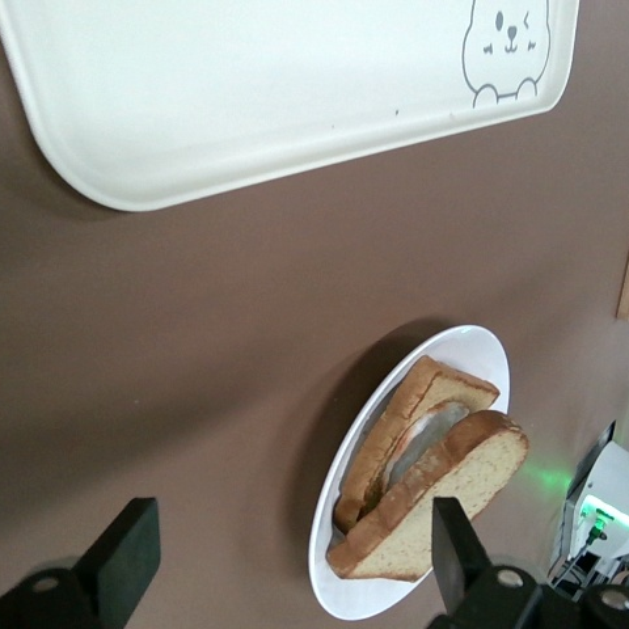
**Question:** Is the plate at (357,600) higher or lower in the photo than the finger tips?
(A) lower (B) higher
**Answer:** A

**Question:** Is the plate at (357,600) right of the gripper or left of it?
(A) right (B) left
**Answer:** A

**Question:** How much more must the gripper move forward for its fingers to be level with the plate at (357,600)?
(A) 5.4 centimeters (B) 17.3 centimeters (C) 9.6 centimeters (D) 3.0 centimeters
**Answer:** B

